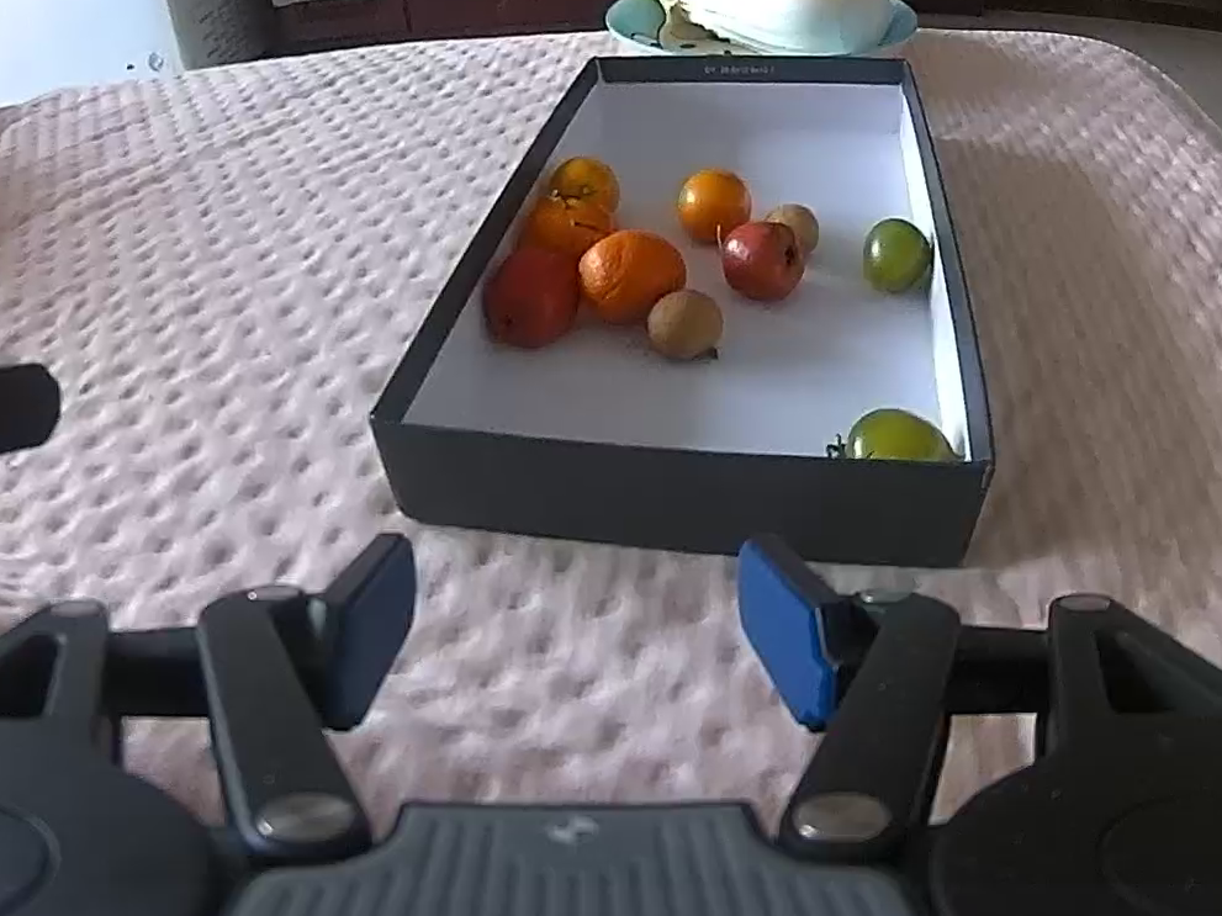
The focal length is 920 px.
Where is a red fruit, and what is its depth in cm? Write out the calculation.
Location: (532, 298)
Opposite edges: (520, 347), (540, 249)
Apparent size = √((540 - 520)² + (347 - 249)²) = 100 px
Physical size ≈ 3.7 cm
Distance = focal length · physical size / apparent size = 920 · 3.7 / 100 = 34.0 cm
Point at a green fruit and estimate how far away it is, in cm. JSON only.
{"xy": [894, 248], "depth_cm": 33.8}
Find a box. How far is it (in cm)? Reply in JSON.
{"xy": [688, 476], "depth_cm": 23.9}
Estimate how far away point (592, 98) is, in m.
0.482
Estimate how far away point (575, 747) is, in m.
0.210
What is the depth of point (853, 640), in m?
0.091
